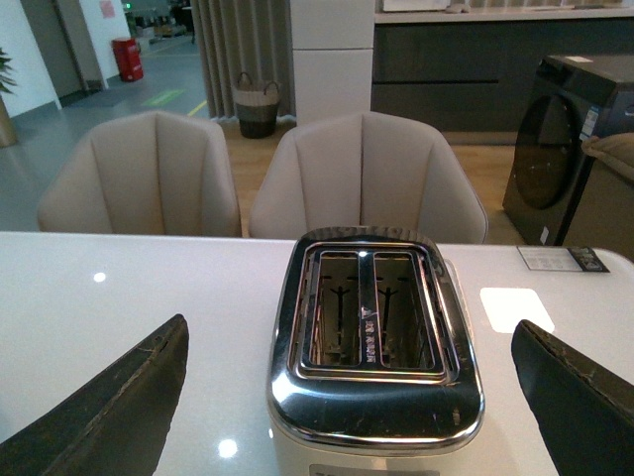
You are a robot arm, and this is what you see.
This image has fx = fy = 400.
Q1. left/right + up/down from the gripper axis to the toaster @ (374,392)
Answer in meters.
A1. Move the gripper 0.03 meters right and 0.15 meters down.

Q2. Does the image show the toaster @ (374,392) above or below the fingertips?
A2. In the image, the toaster @ (374,392) is below the fingertips.

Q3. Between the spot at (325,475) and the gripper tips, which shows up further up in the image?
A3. In the image, the gripper tips appear further up.

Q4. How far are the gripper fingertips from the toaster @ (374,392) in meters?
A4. My estimate: 0.18 meters.

